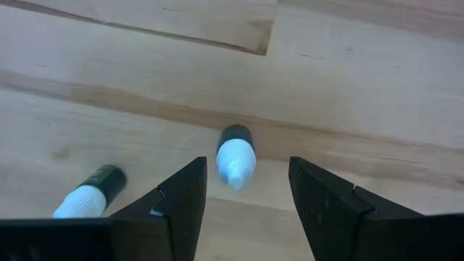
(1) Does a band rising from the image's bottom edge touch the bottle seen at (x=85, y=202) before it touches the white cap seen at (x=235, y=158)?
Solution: Yes
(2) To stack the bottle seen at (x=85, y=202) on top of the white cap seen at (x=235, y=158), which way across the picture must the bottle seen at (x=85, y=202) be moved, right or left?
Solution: Right
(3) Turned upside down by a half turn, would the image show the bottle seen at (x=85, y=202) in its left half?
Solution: No
